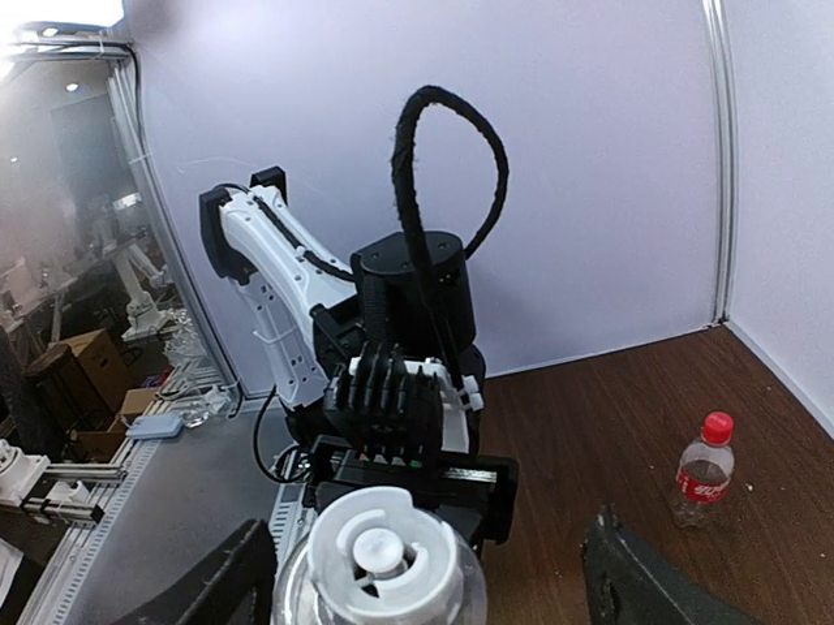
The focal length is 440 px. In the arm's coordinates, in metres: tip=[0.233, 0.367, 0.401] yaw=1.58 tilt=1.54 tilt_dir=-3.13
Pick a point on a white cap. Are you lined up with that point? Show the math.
White cap: pixel (383, 565)
Where the gripper would land if lowered straight down: (430, 546)
Error right in the picture ≈ -0.007 m
Error up in the picture ≈ -0.012 m
Picture right, in the arm's axes = (cos(yaw), sin(yaw)) = (cos(1.58), sin(1.58)) = (-0.009, 1.000)
Picture up, in the arm's axes = (-sin(yaw), cos(yaw)) = (-1.000, -0.009)
Move = error right × picture right + error up × picture up = -0.007 × (-0.009, 1.000) + (-0.012) × (-1.000, -0.009) = (0.012, -0.007) m
Goal = tip + move = (0.233, 0.367) + (0.012, -0.007) = (0.245, 0.360) m
Length of the move = √(0.012² + (-0.007)²) = 0.014 m
Lined up (within 0.02 m)? 0.014 < 0.02, so yes
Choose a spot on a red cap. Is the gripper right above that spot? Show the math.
Red cap: pixel (719, 423)
Where the gripper would land if lowered straight down: (430, 546)
Error right in the picture ≈ 0.247 m
Error up in the picture ≈ 0.212 m
Picture right, in the arm's axes = (cos(yaw), sin(yaw)) = (cos(1.58), sin(1.58)) = (-0.009, 1.000)
Picture up, in the arm's axes = (-sin(yaw), cos(yaw)) = (-1.000, -0.009)
Move = error right × picture right + error up × picture up = 0.247 × (-0.009, 1.000) + 0.212 × (-1.000, -0.009) = (-0.214, 0.245) m
Goal = tip + move = (0.233, 0.367) + (-0.214, 0.245) = (0.019, 0.612) m
Length of the move = √((-0.214)² + 0.245²) = 0.325 m
Lined up (within 0.02 m)? 0.325 ≥ 0.02, so no
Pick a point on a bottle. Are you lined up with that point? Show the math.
Bottle: pixel (705, 469)
Where the gripper would land if lowered straight down: (430, 546)
Error right in the picture ≈ 0.237 m
Error up in the picture ≈ 0.203 m
Picture right, in the arm's axes = (cos(yaw), sin(yaw)) = (cos(1.58), sin(1.58)) = (-0.009, 1.000)
Picture up, in the arm's axes = (-sin(yaw), cos(yaw)) = (-1.000, -0.009)
Move = error right × picture right + error up × picture up = 0.237 × (-0.009, 1.000) + 0.203 × (-1.000, -0.009) = (-0.205, 0.235) m
Goal = tip + move = (0.233, 0.367) + (-0.205, 0.235) = (0.028, 0.602) m
Length of the move = √((-0.205)² + 0.235²) = 0.312 m
Lined up (within 0.02 m)? 0.312 ≥ 0.02, so no
